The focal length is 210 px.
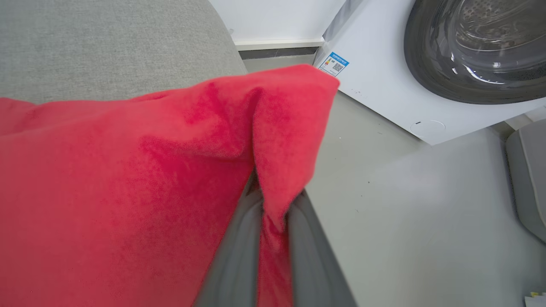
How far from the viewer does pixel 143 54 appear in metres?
0.19

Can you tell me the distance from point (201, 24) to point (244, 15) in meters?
0.33

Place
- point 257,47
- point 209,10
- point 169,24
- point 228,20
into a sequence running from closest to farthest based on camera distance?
point 169,24
point 209,10
point 228,20
point 257,47

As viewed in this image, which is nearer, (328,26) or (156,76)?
(156,76)

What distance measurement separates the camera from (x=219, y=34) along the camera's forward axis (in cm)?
25.3

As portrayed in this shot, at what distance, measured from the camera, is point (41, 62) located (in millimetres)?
156

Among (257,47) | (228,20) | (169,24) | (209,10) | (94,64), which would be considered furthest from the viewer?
(257,47)

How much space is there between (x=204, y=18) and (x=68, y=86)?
16.8 cm

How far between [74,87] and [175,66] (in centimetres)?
8.3

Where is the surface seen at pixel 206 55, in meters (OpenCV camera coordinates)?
(-0.072, -0.105, 0.226)

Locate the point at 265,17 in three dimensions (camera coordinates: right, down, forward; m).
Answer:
(-0.018, -0.351, 0.545)

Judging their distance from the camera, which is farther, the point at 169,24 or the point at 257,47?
the point at 257,47

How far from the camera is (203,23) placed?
0.25m

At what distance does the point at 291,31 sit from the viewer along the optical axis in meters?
0.63

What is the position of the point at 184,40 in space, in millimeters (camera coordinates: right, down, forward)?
(-94, -118, 221)

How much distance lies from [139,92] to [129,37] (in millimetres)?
65

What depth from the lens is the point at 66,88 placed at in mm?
156

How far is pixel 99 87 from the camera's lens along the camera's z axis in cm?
16.6

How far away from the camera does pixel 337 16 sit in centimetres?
60.7

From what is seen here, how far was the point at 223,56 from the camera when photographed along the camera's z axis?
239 millimetres

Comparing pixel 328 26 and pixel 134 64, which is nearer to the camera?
pixel 134 64

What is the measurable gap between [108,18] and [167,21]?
0.181 ft

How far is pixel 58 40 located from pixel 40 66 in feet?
0.10
